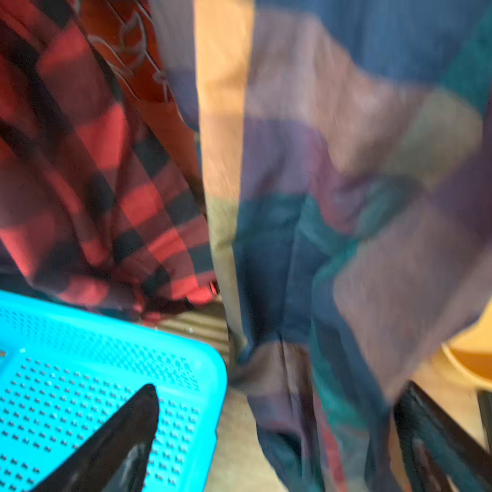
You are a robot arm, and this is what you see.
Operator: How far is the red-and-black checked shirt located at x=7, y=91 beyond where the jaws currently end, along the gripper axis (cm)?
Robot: Around 11.3 cm forward.
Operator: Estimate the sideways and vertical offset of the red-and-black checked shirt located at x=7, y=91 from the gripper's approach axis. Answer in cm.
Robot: Move 15.8 cm left and 8.9 cm up.
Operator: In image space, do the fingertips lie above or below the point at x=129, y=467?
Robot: The fingertips appear above the point at x=129, y=467 in the photo.
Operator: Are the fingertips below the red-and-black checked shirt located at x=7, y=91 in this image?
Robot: Yes.
